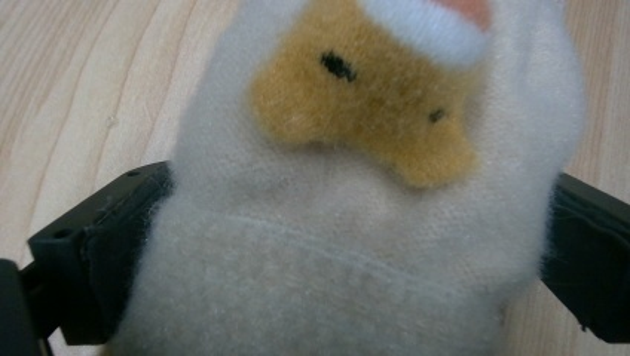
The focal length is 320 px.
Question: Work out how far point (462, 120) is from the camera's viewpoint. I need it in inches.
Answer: 2.3 in

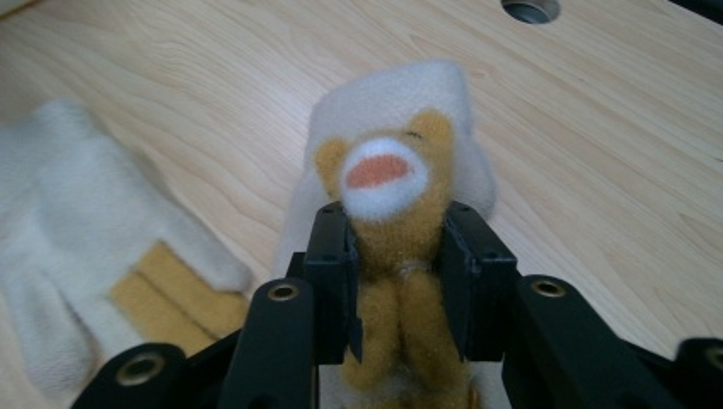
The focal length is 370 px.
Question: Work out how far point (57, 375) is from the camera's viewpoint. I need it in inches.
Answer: 7.1 in

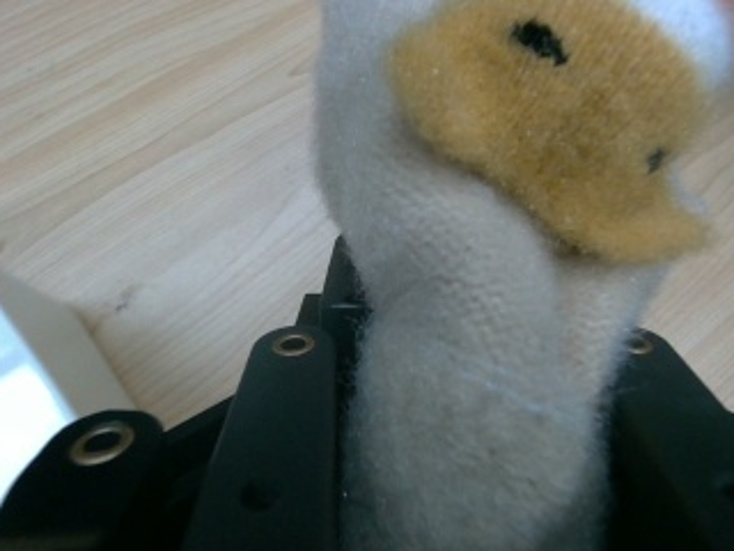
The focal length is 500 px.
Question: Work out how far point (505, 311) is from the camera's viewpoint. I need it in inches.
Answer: 2.4 in

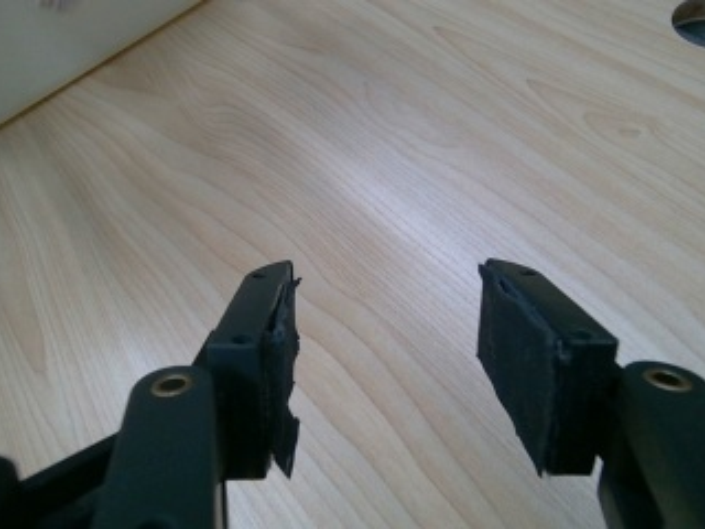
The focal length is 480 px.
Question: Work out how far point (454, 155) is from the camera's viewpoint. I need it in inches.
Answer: 9.9 in

